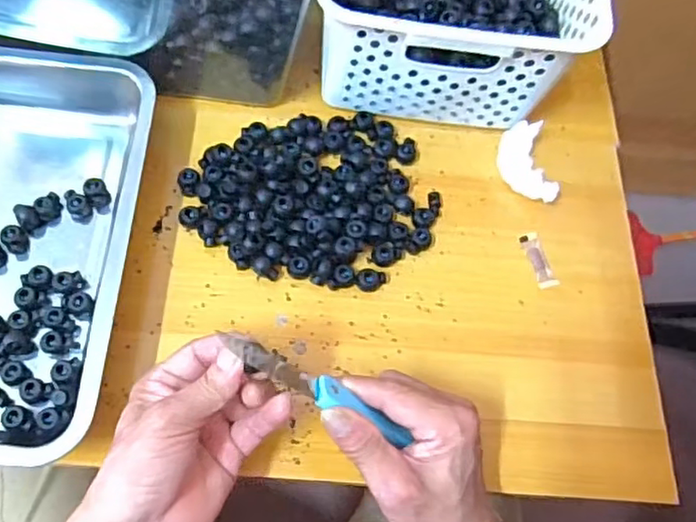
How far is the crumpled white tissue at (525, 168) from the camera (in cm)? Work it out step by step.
Edges: (522, 121), (544, 203)
Real size ≈ 6.9 cm
Apparent size = √((544 − 522)² + (203 − 121)²) = 85 px
Focal length ≈ 610 px
Depth = focal length × real size / apparent size = 610 × 6.9 / 85 = 49.5 cm
